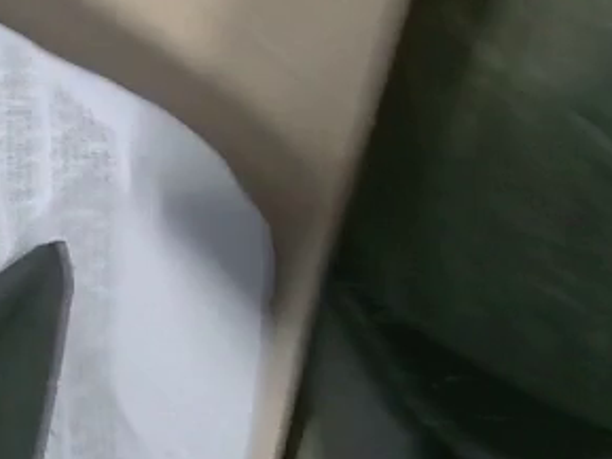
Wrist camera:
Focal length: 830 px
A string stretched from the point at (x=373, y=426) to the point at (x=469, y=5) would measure 6cm.
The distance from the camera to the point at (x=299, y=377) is 17cm.
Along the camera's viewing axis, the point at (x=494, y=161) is 12cm out.
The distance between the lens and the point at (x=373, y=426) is 9cm.
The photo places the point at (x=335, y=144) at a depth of 14cm.
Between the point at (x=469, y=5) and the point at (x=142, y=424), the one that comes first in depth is the point at (x=469, y=5).
